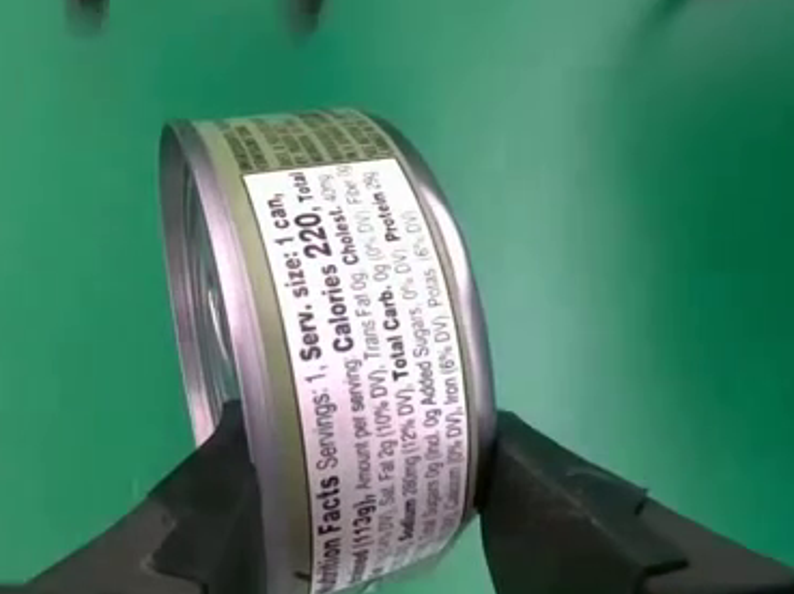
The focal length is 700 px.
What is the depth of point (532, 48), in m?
0.309
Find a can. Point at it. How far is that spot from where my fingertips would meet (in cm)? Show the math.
Where the fingertips would meet: at (373, 438), depth ≈ 10.9 cm
Can: at (330, 319), depth ≈ 8.9 cm
Forward = object depth - fingertip depth = 8.9 - 10.9 = -2.0 cm
Right of the fingertips ≈ -0.7 cm
Down from the fingertips ≈ -1.9 cm
Distance = sqrt(forward^2 + right^2 + down^2) = sqrt((-2.0)^2 + (-0.7)^2 + (-1.9)^2) = 2.8 cm
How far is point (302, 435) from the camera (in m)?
0.088
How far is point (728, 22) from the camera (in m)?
0.305
